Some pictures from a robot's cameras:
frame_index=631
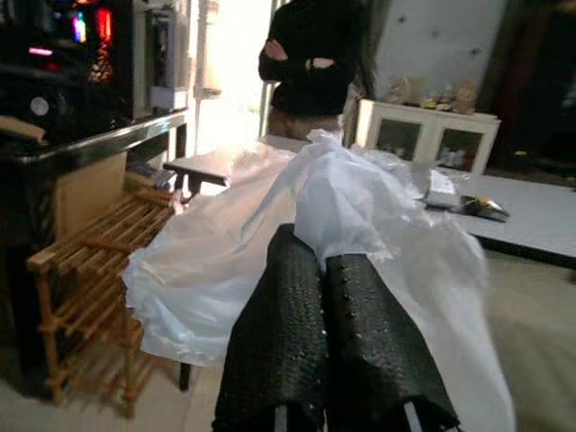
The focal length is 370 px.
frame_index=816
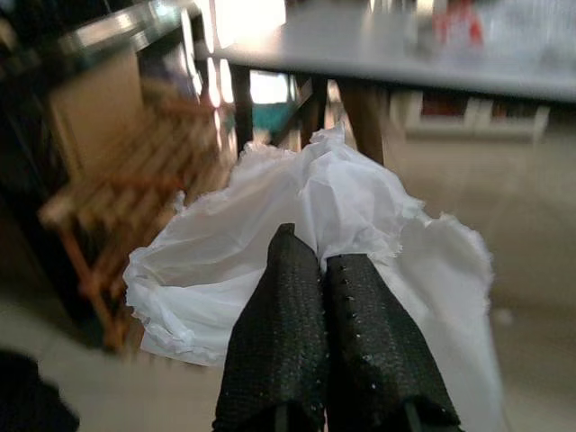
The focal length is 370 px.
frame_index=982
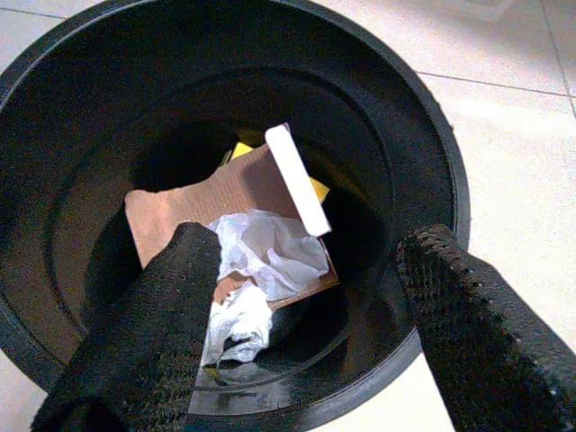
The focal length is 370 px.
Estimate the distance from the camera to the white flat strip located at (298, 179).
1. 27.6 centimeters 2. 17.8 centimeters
1
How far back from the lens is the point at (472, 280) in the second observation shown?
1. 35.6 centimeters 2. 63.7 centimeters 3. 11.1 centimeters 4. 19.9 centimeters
3
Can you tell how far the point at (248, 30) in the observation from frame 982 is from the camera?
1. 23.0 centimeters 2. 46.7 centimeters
1
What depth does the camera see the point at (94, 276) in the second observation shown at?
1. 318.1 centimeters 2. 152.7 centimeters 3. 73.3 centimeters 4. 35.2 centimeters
3
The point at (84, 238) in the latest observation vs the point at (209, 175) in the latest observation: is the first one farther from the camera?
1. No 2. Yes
1
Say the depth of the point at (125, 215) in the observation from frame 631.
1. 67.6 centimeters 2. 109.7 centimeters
2
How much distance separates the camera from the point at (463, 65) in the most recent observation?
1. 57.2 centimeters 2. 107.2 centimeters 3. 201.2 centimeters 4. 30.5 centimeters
1
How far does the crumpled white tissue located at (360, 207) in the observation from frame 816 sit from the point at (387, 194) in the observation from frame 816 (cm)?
1.8 centimeters
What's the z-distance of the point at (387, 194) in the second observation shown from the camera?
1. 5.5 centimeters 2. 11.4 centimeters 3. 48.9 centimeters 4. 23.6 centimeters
2
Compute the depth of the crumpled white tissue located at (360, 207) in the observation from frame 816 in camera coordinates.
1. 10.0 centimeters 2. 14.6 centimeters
1
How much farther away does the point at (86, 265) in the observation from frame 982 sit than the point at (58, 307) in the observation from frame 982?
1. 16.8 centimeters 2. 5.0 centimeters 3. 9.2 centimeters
2
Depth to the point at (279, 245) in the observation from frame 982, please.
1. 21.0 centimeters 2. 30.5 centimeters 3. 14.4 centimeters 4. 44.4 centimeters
2
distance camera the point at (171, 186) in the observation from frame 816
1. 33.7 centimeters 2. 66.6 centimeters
2
